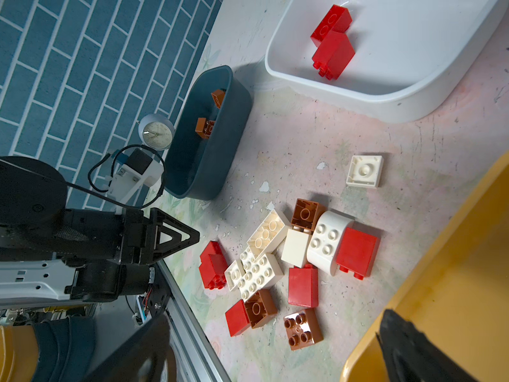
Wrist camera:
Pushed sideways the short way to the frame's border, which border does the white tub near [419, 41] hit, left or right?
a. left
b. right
b
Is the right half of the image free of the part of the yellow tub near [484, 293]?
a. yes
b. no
b
